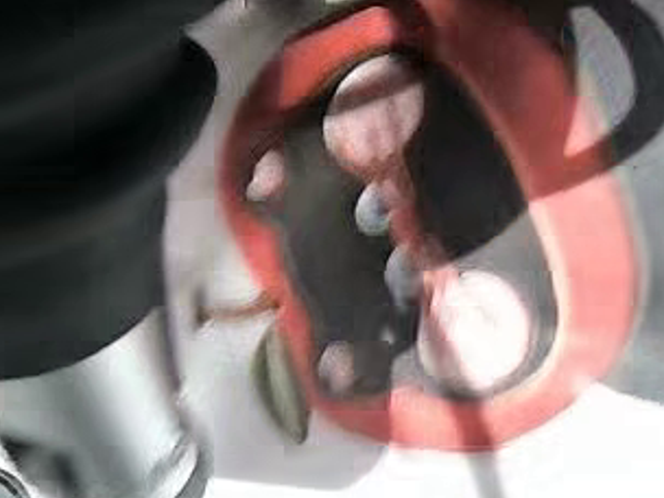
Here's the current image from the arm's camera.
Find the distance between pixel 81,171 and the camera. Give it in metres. Roughly 0.063 metres.
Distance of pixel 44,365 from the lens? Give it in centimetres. Roughly 8.1 centimetres.
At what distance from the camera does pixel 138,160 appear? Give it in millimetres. Roughly 65 millimetres.
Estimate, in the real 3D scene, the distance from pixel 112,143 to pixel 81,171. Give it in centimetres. Roughly 0.4 centimetres.
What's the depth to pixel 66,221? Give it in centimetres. Roughly 6.5 centimetres.
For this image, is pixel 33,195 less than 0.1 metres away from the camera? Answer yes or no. Yes.
